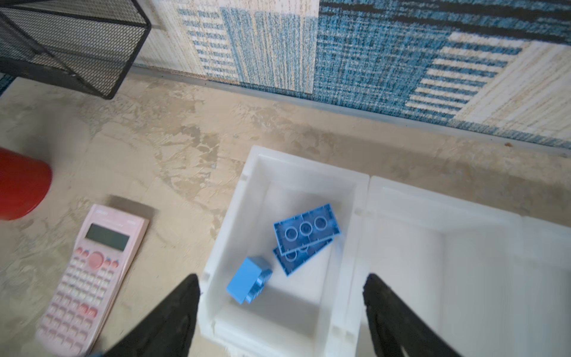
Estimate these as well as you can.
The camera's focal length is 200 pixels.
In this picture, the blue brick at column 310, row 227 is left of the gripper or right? Right, that's it.
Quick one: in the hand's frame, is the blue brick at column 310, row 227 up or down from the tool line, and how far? You'd move 5.1 cm down.
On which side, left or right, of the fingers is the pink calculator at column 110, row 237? The answer is left.
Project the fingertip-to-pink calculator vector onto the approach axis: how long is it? Estimated 13.7 cm.
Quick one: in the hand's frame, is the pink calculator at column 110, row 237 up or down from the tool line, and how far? The gripper should go 9.3 cm down.
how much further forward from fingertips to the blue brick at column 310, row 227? Something like 10.2 cm.
